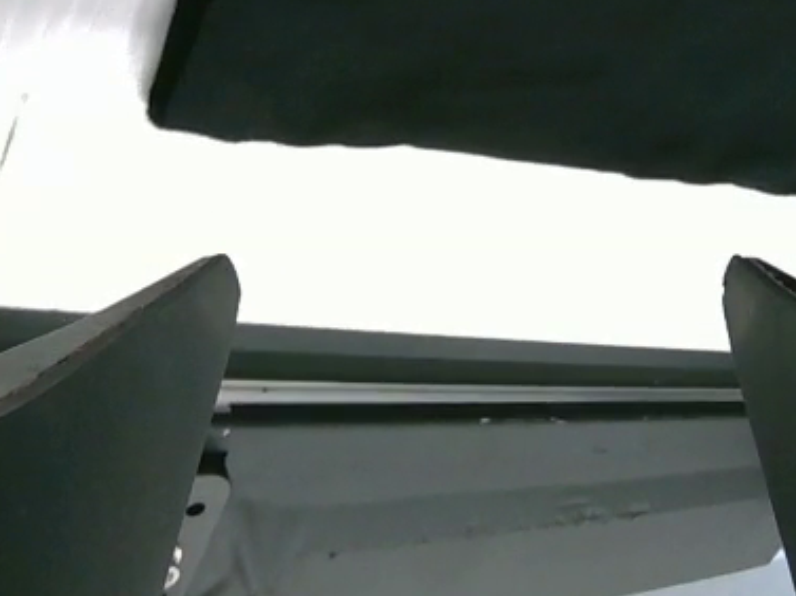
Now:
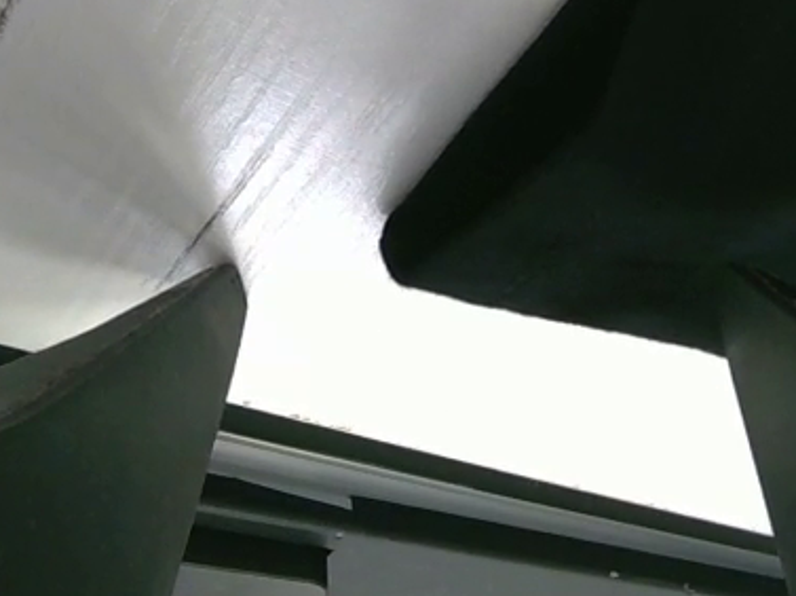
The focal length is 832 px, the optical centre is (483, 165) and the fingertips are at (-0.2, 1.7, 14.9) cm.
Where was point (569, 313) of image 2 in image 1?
[309, 136]
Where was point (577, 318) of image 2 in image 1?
[317, 138]
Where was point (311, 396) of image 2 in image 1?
[134, 265]
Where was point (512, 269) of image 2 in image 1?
[235, 100]
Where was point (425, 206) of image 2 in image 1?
[167, 62]
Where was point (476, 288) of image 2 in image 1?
[217, 123]
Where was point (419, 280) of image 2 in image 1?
[171, 121]
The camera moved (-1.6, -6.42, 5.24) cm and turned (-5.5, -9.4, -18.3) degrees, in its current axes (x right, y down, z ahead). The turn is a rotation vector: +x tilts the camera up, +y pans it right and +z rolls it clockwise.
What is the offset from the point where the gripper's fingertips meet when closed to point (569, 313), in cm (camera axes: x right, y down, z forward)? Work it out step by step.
In image 1: (309, 136)
Lens distortion: small
Without the rotation = (309, 136) rotated by (5.5, 9.4, 18.3) degrees = (475, 27)
Parallax in y = 27 − 313 = -286 px
Pixels from centre = 27 − 165 = -138 px
Depth = (focal length × move down − pixels from centre × move ahead) / parallax = (832 × (-6.42) − (-138) × 5.24) / (-286) = (-5341.44 − (-723.12)) / (-286) = -4618.32 / (-286) = 16.1 cm
Right of the camera = (x − centre x) × depth / focal length = (569 − 483) × 16.1 / 832 = 1.7 cm
Down from the camera = (y − centre y) × depth / focal length = (313 − 165) × 16.1 / 832 = 2.9 cm
Offset = (right, down, depth) − fingertips = (1.7, 2.9, 16.1) − (-0.2, 1.7, 14.9) = (1.9, 1.2, 1.2) cm
Would closing now pinch that exact spot? maybe
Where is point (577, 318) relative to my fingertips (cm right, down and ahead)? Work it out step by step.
In image 1: (317, 138)
Lens distortion: small
Without the rotation = (317, 138) rotated by (5.5, 9.4, 18.3) degrees = (482, 31)
Parallax in y = 31 − 318 = -287 px
Pixels from centre = 31 − 165 = -134 px
Depth = (focal length × move down − pixels from centre × move ahead) / parallax = (832 × (-6.42) − (-134) × 5.24) / (-287) = (-5341.44 − (-702.16)) / (-287) = -4639.28 / (-287) = 16.2 cm
Right of the camera = (x − centre x) × depth / focal length = (577 − 483) × 16.2 / 832 = 1.8 cm
Down from the camera = (y − centre y) × depth / focal length = (318 − 165) × 16.2 / 832 = 3.0 cm
Offset = (right, down, depth) − fingertips = (1.8, 3.0, 16.2) − (-0.2, 1.7, 14.9) = (2.0, 1.3, 1.3) cm
Would closing now pinch that exact spot? maybe
